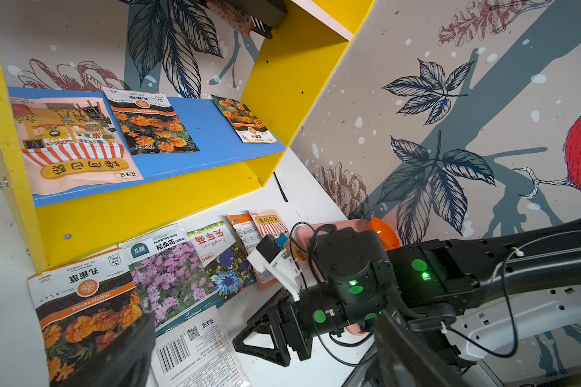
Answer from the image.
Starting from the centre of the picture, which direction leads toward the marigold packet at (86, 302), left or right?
left
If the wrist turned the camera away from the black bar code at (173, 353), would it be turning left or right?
right
